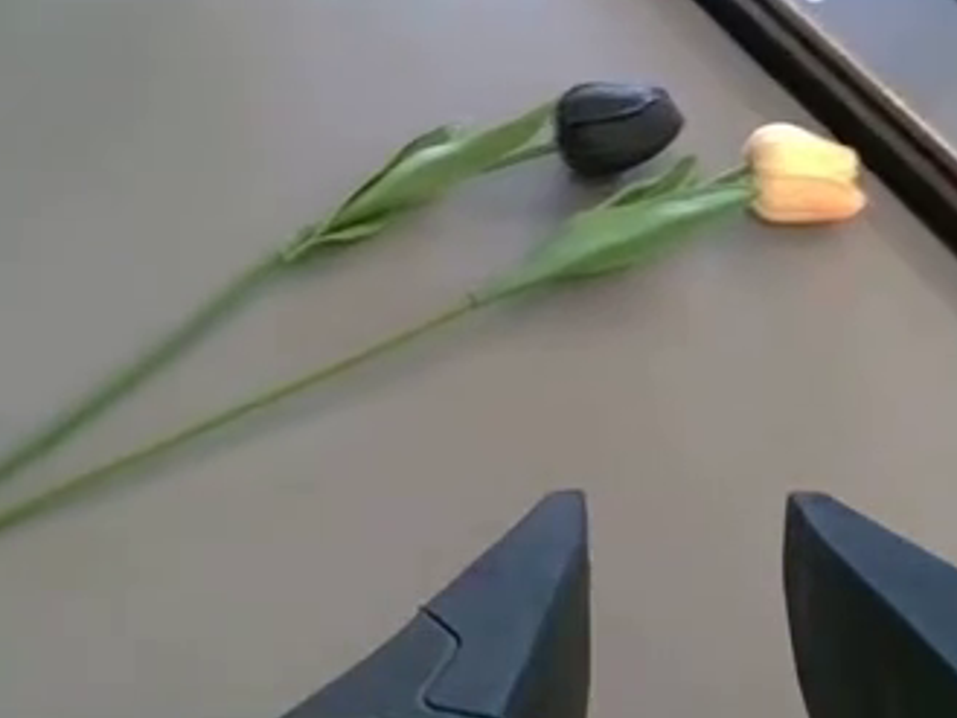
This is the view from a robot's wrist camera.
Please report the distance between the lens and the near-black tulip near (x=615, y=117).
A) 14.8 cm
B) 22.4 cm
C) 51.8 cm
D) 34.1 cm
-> D) 34.1 cm
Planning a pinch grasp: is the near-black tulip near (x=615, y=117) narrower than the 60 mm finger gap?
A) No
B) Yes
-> B) Yes
